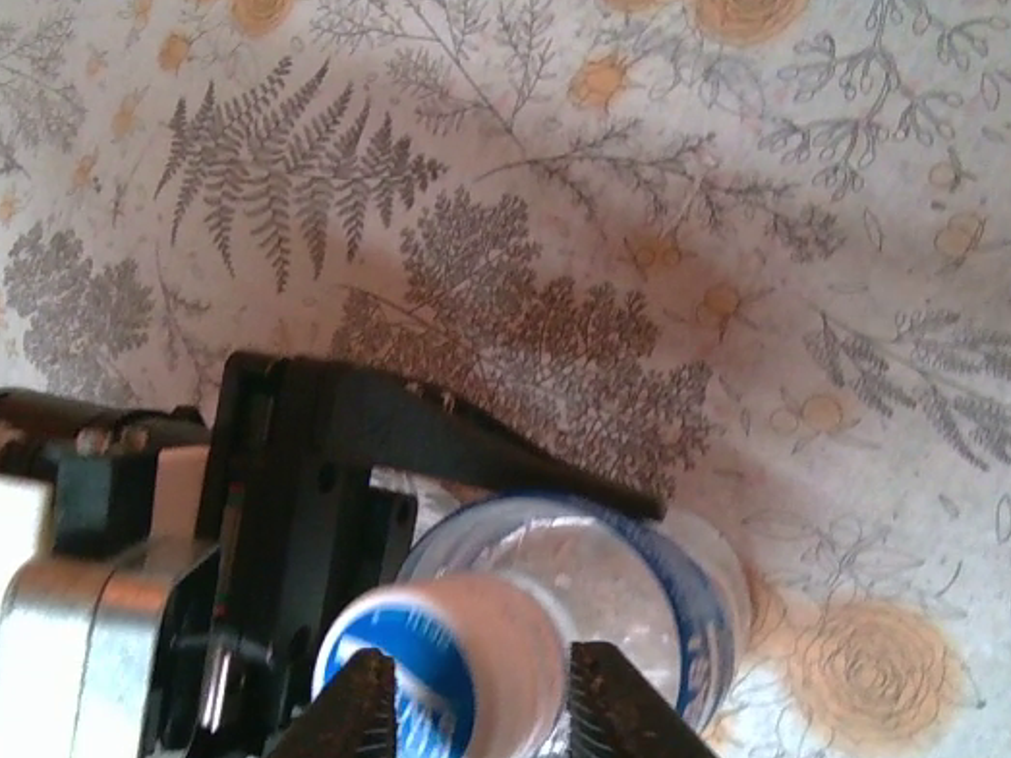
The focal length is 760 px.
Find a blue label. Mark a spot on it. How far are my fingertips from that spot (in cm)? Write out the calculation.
Where the fingertips would meet: at (482, 682), depth ≈ 9.6 cm
Blue label: at (435, 695), depth ≈ 10.1 cm
Forward = object depth - fingertip depth = 10.1 - 9.6 = 0.5 cm
Right of the fingertips ≈ -0.6 cm
Down from the fingertips ≈ 0.4 cm
Total distance = sqrt(forward^2 + right^2 + down^2) = sqrt(0.5^2 + (-0.6)^2 + 0.4^2) = 0.9 cm
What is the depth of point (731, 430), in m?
0.240
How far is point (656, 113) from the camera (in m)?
0.257
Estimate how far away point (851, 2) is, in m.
0.232
